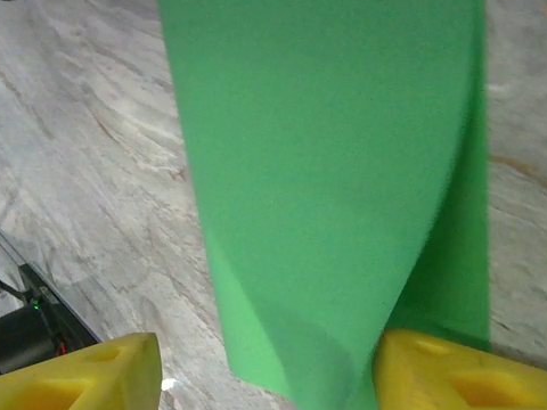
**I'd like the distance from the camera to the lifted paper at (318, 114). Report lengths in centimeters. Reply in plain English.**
The distance from the camera to the lifted paper at (318, 114) is 10.4 centimeters.

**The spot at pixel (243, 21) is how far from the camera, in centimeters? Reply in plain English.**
The estimated depth of the spot at pixel (243, 21) from the camera is 11.1 centimeters.

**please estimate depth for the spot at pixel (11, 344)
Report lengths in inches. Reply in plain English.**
Looking through the camera, the spot at pixel (11, 344) is about 16.0 inches away.

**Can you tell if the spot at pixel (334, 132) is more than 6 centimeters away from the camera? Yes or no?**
Yes.

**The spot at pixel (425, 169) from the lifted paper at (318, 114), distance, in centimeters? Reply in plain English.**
The straight-line distance between the spot at pixel (425, 169) and the lifted paper at (318, 114) is 2.9 centimeters.

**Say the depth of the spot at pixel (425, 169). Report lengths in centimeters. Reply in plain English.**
From the lens, the spot at pixel (425, 169) is about 8.9 centimeters away.

